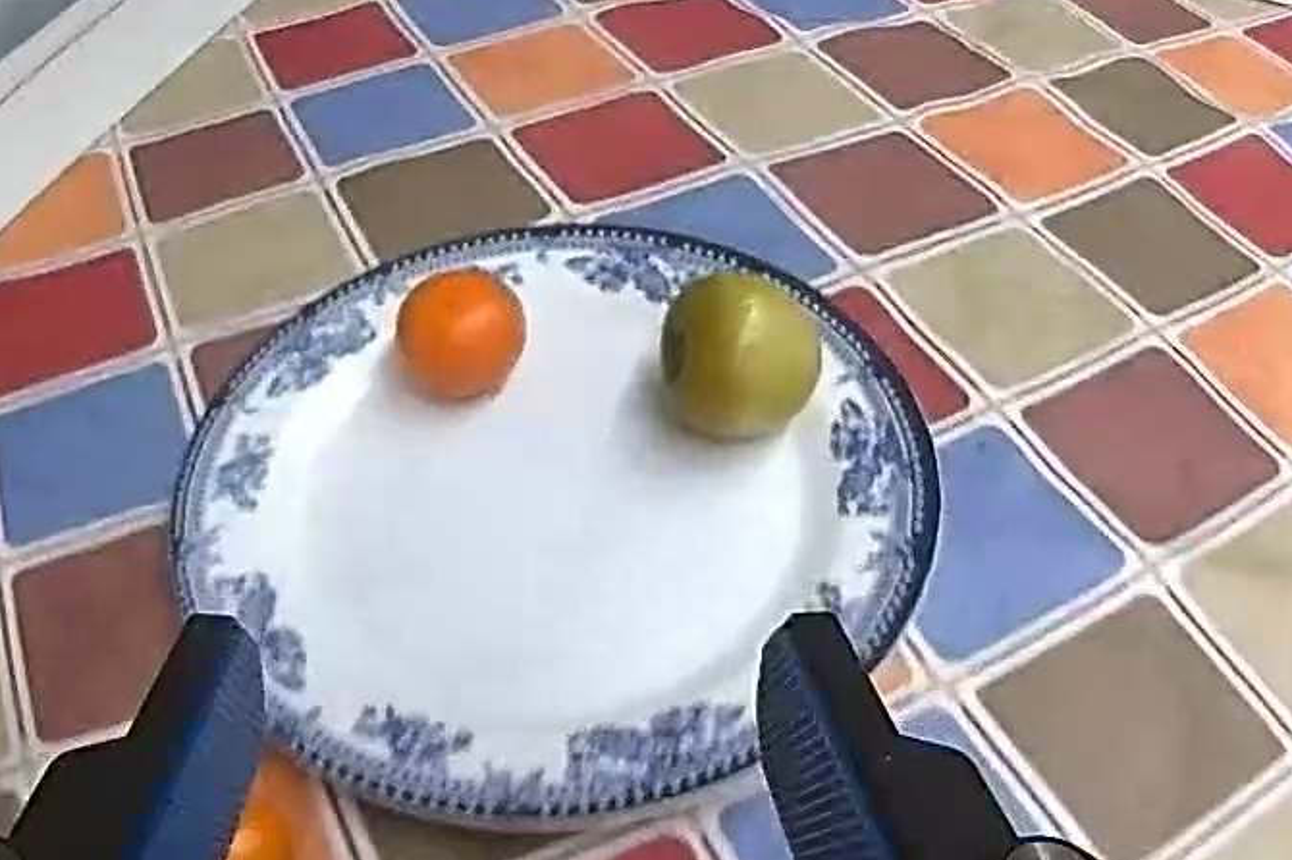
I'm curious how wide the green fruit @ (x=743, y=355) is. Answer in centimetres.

approx. 4.5 centimetres

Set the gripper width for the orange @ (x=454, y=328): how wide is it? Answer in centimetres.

approx. 3.9 centimetres

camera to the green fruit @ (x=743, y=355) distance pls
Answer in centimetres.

approx. 32.6 centimetres

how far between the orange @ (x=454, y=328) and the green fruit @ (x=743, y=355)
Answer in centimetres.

approx. 8.8 centimetres

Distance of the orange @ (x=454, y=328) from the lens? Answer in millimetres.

approx. 359 millimetres

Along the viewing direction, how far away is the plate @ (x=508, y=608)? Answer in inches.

approx. 12.4 inches

